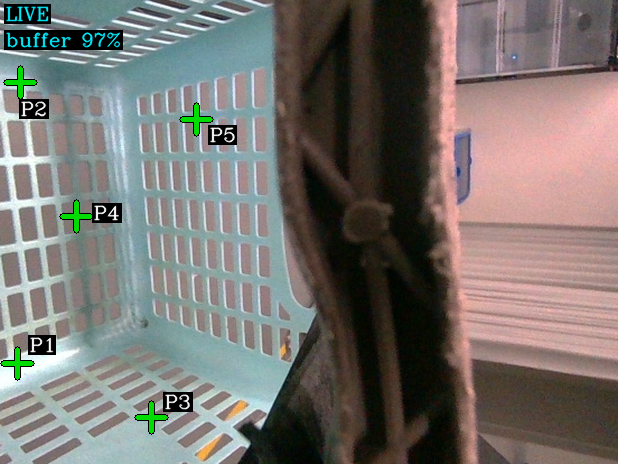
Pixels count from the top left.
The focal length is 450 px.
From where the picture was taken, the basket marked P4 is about thirty centimetres away.
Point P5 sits twenty-eight centimetres from the camera.
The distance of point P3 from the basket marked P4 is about fourteen centimetres.
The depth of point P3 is twenty-seven centimetres.
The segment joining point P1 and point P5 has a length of twenty centimetres.
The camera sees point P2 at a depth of twenty-six centimetres.
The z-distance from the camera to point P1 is twenty-nine centimetres.
